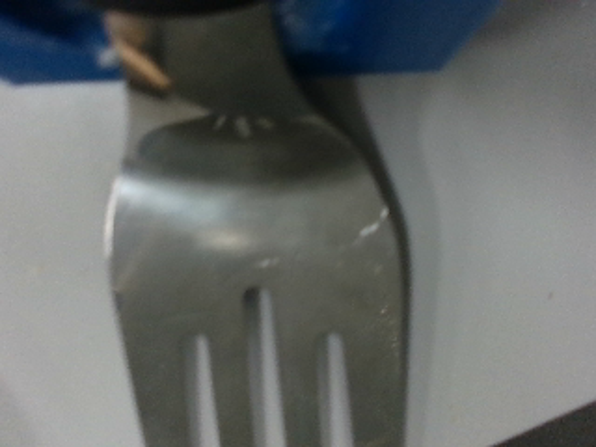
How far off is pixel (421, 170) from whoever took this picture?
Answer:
0.084 metres.
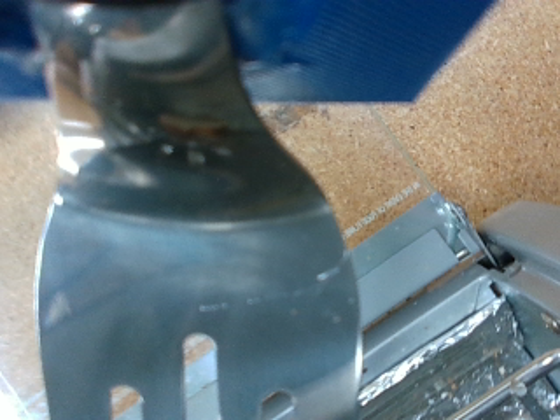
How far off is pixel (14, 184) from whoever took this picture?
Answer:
0.244 metres.
